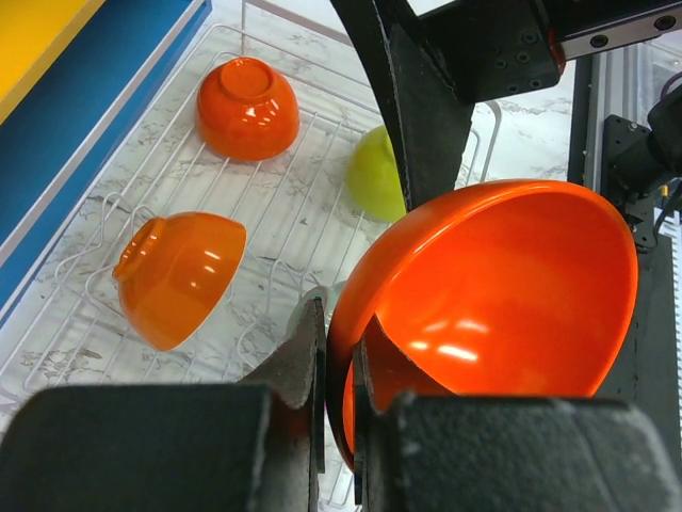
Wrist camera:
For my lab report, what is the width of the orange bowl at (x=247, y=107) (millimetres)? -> 99 mm
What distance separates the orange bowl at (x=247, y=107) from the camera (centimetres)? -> 39.6 cm
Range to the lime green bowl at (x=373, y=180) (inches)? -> 16.0 in
